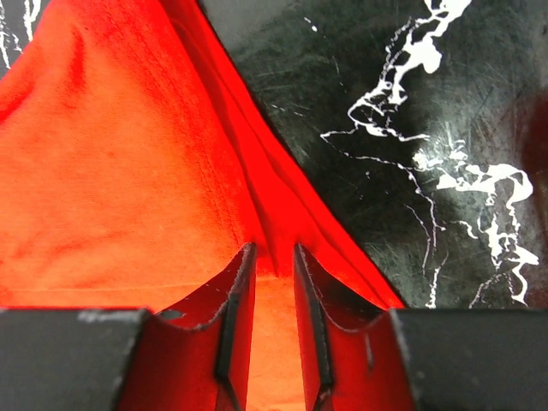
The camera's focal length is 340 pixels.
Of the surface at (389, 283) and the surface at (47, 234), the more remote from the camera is the surface at (47, 234).
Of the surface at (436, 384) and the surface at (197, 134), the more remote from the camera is the surface at (197, 134).
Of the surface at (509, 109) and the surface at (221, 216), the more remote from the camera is the surface at (221, 216).
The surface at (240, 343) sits 10.4 centimetres from the camera.
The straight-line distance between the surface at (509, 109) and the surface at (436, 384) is 11.3 centimetres.
